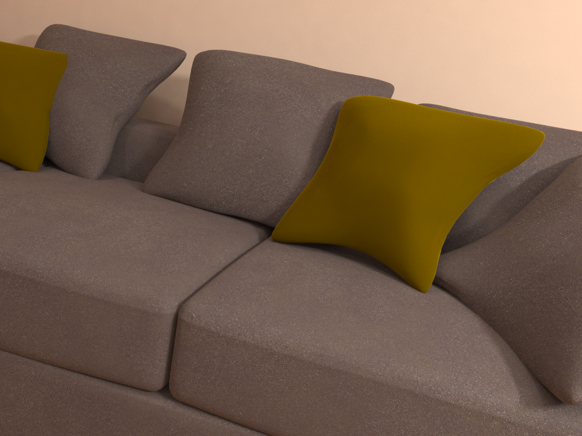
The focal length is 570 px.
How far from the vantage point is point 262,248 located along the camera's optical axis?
169cm

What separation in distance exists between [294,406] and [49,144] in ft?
5.01

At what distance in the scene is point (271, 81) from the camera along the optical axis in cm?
197

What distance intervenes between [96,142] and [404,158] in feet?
3.95

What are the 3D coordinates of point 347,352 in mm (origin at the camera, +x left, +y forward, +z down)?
(-115, 1167, 275)

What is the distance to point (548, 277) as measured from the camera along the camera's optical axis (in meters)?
1.26

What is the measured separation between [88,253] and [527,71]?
1.83m

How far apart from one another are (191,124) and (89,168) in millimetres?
440

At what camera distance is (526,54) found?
89.6 inches

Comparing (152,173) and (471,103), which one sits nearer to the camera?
(152,173)

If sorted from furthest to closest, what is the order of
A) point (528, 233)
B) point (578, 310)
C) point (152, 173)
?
1. point (152, 173)
2. point (528, 233)
3. point (578, 310)

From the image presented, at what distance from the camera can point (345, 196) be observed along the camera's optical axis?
1.63 metres

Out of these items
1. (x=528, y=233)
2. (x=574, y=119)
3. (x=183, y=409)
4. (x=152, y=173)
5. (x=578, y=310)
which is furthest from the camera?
(x=574, y=119)

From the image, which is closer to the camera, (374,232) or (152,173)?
(374,232)

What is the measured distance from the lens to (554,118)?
7.53 feet

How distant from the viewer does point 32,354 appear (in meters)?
1.35

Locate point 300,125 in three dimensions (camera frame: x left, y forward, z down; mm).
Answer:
(-32, 1883, -307)

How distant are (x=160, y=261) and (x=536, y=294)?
0.88 metres

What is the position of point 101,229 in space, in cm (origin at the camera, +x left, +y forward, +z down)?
(51, 152, 3)

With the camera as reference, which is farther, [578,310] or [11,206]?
[11,206]

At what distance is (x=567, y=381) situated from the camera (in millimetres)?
1047

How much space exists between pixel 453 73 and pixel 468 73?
0.06 meters

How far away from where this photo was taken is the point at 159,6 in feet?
8.59
